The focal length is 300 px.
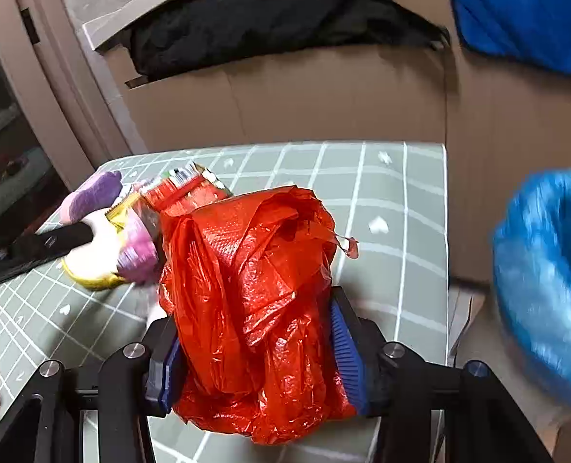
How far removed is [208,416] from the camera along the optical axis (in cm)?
8.6

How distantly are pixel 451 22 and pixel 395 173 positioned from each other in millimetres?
261

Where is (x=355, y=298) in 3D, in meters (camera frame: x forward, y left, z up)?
(0.196, -0.048, -0.046)

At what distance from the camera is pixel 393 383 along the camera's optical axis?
0.068m

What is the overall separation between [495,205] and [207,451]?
0.557 metres

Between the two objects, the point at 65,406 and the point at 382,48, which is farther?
the point at 382,48

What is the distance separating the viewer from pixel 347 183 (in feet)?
0.915

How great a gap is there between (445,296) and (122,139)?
1009mm

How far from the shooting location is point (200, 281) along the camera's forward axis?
0.092 metres

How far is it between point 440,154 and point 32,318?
517 mm

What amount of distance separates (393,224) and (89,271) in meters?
0.289

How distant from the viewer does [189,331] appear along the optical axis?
0.083 meters

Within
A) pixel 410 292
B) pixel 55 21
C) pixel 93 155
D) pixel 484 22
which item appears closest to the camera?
pixel 410 292

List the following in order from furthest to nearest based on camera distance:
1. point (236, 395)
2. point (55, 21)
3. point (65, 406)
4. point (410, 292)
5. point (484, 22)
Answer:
point (55, 21) → point (484, 22) → point (410, 292) → point (236, 395) → point (65, 406)

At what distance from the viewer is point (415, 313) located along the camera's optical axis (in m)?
0.187

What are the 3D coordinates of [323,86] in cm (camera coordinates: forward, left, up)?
(48.0, -7.0, 25.3)

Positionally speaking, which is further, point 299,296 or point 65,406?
point 299,296

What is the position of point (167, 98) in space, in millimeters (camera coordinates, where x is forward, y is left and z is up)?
(707, 317, 361)

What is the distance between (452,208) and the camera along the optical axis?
50.8cm

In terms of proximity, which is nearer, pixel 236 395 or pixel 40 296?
pixel 236 395

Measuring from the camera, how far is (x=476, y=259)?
0.551m

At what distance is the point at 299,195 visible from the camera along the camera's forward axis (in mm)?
129

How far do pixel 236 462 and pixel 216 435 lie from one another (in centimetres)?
2.2
